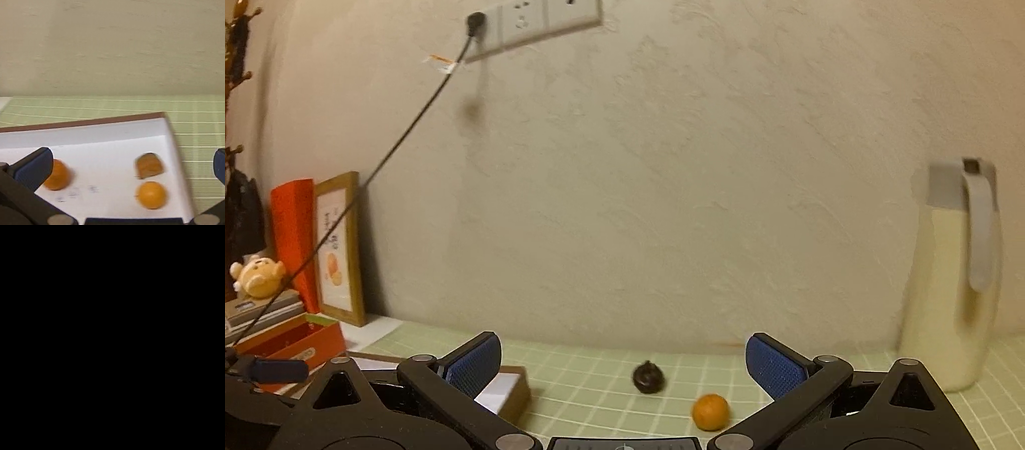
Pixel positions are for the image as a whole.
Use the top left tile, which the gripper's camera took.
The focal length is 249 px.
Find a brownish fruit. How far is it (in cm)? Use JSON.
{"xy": [148, 165], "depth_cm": 30.7}
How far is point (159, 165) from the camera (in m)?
0.312
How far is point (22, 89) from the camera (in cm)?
62.8
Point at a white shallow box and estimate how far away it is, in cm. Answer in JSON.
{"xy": [113, 172], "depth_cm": 33.5}
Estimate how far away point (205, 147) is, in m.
0.367
